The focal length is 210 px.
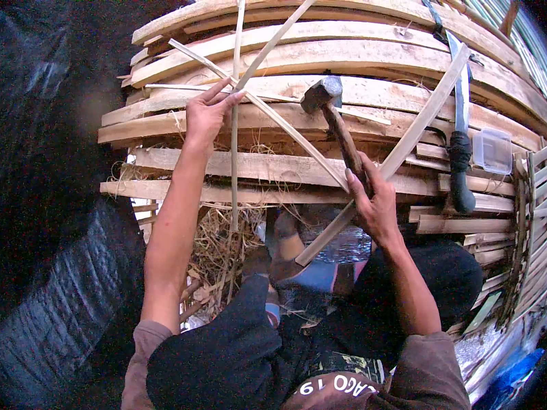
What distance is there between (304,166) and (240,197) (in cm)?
15.0

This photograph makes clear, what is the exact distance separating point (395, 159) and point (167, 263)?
40.7 centimetres

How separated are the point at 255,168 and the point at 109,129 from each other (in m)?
0.464

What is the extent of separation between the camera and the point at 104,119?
0.436m

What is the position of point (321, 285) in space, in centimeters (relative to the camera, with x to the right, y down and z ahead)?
(11.5, 19.0, 46.4)

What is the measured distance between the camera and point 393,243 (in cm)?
28.5

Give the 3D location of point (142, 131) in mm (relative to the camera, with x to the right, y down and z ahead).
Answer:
(-314, -177, 413)

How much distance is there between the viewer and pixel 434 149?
0.288 m

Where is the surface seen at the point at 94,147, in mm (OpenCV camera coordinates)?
(-568, -183, 468)

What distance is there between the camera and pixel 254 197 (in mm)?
428

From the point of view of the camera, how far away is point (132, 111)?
41.8 centimetres

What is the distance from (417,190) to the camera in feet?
1.076

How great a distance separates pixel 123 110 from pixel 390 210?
2.155 feet

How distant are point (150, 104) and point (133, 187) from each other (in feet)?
0.731

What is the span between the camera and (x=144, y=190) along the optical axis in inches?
18.25

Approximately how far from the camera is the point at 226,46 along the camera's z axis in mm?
333

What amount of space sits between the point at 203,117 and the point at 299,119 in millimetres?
162

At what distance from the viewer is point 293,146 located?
40.2 centimetres
